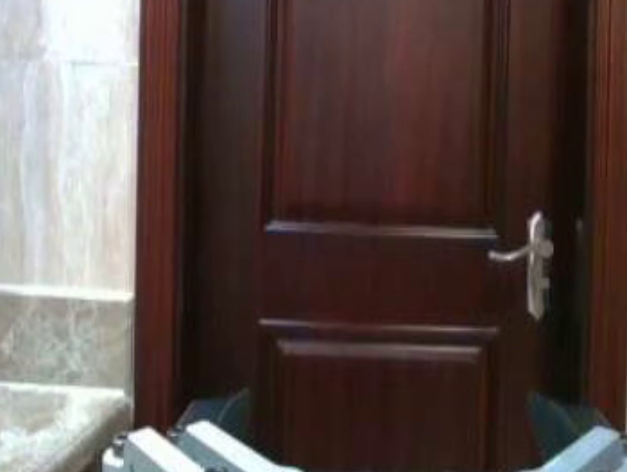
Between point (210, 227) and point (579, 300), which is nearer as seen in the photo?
point (579, 300)

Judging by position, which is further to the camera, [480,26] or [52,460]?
[480,26]

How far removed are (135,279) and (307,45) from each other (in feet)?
1.43

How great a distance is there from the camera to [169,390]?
99.0cm

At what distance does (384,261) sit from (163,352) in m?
0.40

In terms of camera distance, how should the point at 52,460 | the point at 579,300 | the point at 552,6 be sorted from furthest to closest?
the point at 552,6 > the point at 579,300 > the point at 52,460

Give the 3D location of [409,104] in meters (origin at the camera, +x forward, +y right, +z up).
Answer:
(1.078, 0.181, 0.184)

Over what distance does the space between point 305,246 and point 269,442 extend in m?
0.28

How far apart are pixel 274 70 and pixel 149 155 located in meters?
0.26

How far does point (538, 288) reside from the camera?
105.0cm

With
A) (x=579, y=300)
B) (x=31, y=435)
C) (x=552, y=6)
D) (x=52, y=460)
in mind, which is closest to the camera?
(x=52, y=460)

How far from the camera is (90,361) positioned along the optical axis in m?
1.00

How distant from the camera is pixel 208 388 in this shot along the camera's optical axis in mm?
1101

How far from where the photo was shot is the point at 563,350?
1.04m

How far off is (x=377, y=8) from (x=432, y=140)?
21.4 cm

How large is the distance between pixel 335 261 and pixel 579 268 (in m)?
0.43

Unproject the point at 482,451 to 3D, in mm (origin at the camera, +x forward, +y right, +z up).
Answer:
(1080, 319, -302)

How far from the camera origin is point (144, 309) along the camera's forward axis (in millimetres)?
992

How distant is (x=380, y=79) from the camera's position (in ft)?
3.55

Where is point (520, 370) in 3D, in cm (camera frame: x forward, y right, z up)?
(107.1, 38.9, -18.8)

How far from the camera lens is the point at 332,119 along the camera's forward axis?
1.09 metres

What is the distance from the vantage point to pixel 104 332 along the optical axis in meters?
1.00
